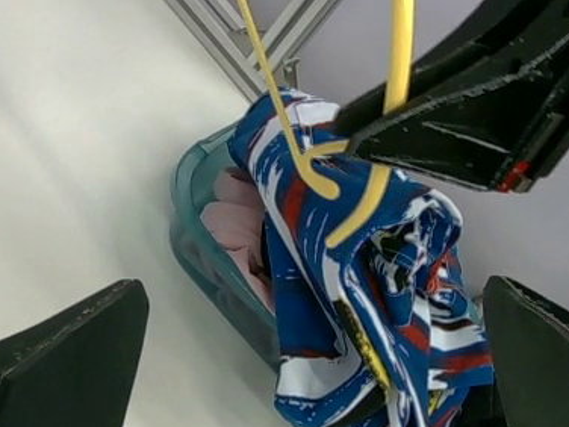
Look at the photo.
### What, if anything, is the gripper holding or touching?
It seems to be holding a piece of patterned cloth in blue, white and red.

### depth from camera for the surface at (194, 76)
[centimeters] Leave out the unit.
74.2

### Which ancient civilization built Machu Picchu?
The Inca

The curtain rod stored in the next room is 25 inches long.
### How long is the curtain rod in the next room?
The curtain rod is 25 inches long.

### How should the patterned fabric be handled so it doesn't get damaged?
Grip it gently and lift it slowly so it doesn't snag or tear.

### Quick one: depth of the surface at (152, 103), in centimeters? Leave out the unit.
67.5

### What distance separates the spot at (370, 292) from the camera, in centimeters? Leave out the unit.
41.9

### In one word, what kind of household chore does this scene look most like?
Laundry

